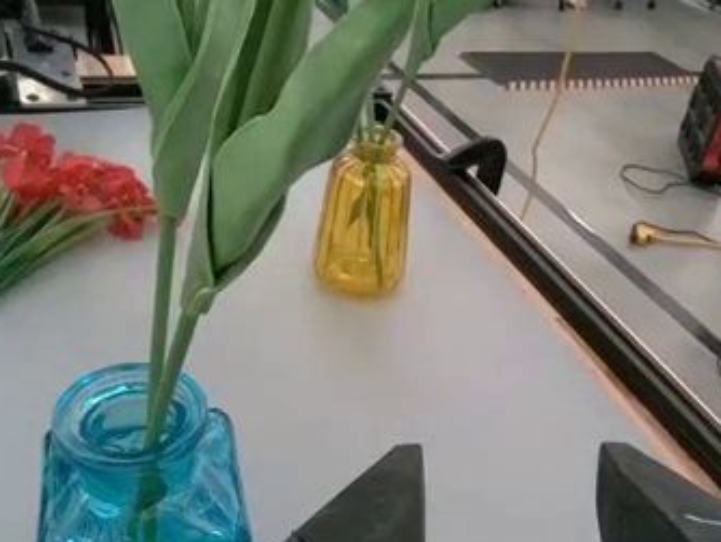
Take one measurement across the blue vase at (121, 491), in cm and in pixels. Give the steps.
Real span ≈ 6.5 cm
Endpoints: (42, 491), (242, 491)
Span in pixels = 242 − 42 = 200 px
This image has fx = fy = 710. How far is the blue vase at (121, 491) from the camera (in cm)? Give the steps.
Distance = focal length × real span ÷ span in pixels = 710 × 6.5 ÷ 200 = 23.1 cm
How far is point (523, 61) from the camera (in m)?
4.430
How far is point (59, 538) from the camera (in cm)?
22.3
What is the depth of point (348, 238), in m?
0.487
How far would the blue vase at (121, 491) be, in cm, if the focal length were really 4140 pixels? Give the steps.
Distance = focal length × real span ÷ span in pixels = 4140 × 6.5 ÷ 200 = 134.6 cm
